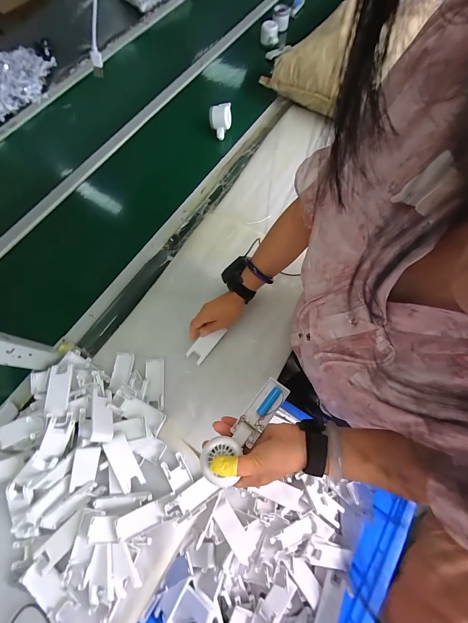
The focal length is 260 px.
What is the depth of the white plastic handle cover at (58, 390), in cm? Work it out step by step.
Edges: (67, 365), (59, 417)
Physical span: about 10.0 cm
Span in the image = sqrt((67 - 59)^2 + (417 - 365)^2) = 53 px
Distance from the camera = focal length * physical span / span in the image = 260 * 10.0 / 53 = 49.1 cm
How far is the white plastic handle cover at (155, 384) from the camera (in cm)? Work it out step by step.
Edges: (159, 358), (158, 410)
Physical span: about 10.8 cm
Span in the image = sqrt((159 - 158)^2 + (410 - 358)^2) = 52 px
Distance from the camera = focal length * physical span / span in the image = 260 * 10.8 / 52 = 54.0 cm
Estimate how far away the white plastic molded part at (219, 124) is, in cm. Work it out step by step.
Edges: (220, 104), (221, 140)
Physical span: about 11.3 cm
Span in the image = sqrt((221 - 220)^2 + (140 - 104)^2) = 36 px
Distance from the camera = focal length * physical span / span in the image = 260 * 11.3 / 36 = 81.6 cm
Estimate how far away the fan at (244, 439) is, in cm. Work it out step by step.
Edges: (271, 378), (210, 483)
Physical span: about 17.8 cm
Span in the image = sqrt((271 - 210)^2 + (483 - 378)^2) = 121 px
Distance from the camera = focal length * physical span / span in the image = 260 * 17.8 / 121 = 38.2 cm
